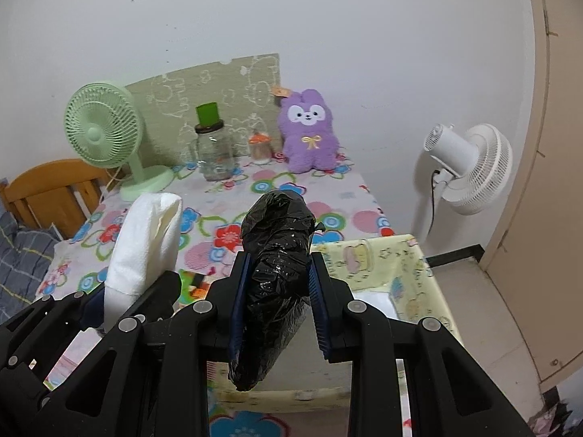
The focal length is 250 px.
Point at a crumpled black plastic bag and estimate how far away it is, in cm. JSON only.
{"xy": [276, 268], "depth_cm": 10.2}
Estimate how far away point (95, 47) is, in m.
0.500
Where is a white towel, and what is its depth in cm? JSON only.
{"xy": [144, 243], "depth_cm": 10.6}
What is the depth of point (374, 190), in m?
0.821
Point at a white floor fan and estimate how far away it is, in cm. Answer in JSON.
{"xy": [470, 167], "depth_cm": 54.5}
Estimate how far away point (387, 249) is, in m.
0.254
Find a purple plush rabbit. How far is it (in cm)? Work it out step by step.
Position in the image: (311, 135)
Edges: (281, 136), (332, 128)
Apparent size = √((332 − 281)² + (136 − 128)²) = 52 px
Physical size ≈ 12.9 cm
Distance = focal length × physical size ÷ apparent size = 250 × 12.9 ÷ 52 = 62.0 cm
